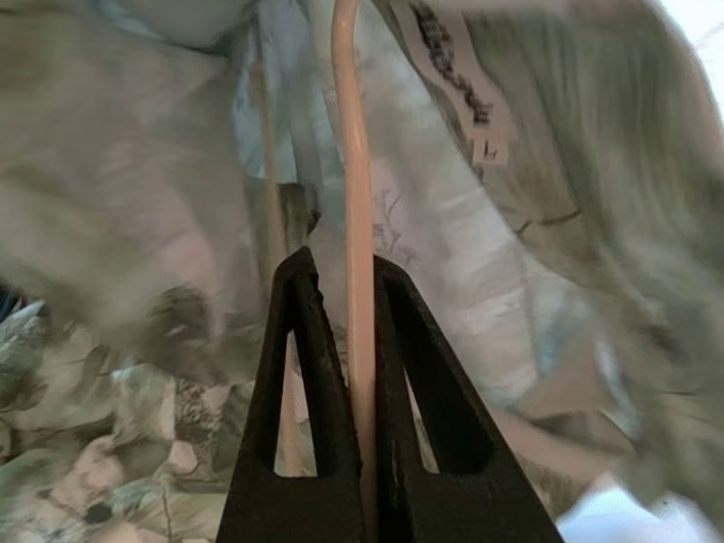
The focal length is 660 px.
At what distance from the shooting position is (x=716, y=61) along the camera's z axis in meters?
0.527

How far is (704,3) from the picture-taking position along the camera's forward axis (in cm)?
58.6

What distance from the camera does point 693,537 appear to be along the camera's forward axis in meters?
0.288

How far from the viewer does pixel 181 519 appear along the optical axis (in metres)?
0.349

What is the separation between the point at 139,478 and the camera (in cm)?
35.7

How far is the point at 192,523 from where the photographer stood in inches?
13.68

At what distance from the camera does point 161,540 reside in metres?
0.348

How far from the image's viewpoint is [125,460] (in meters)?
0.359
